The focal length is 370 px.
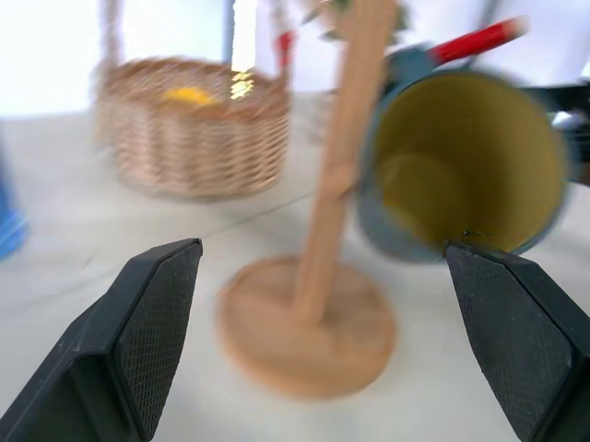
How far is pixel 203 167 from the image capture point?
0.353m

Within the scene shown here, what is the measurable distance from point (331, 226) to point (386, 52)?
9.0 cm

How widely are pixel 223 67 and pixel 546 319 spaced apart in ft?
1.555

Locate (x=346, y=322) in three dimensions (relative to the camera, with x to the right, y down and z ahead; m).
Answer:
(0.035, 0.068, 0.247)

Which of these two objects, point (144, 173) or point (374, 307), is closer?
point (374, 307)

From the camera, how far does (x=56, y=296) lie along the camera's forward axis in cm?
24.7

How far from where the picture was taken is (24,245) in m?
0.284

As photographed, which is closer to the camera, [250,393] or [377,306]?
[250,393]

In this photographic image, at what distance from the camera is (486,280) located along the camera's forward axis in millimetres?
82

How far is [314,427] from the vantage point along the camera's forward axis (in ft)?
0.633

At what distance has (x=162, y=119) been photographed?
32.7cm

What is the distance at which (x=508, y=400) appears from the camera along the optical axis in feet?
0.243

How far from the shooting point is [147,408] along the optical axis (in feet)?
0.221

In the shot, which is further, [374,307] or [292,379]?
[374,307]

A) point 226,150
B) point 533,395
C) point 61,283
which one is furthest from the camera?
point 226,150

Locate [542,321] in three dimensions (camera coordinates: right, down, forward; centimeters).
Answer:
(4.4, 1.8, 6.4)

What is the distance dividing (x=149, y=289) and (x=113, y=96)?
336mm

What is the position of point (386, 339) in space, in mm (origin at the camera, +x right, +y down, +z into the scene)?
(60, 77, 238)

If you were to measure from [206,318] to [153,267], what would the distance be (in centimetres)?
18.5

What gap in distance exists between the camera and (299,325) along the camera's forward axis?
239 millimetres

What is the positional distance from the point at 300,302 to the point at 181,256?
15.9cm

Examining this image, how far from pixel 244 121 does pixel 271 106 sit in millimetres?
38

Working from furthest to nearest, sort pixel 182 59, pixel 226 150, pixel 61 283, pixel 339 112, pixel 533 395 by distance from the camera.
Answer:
pixel 182 59, pixel 226 150, pixel 61 283, pixel 339 112, pixel 533 395
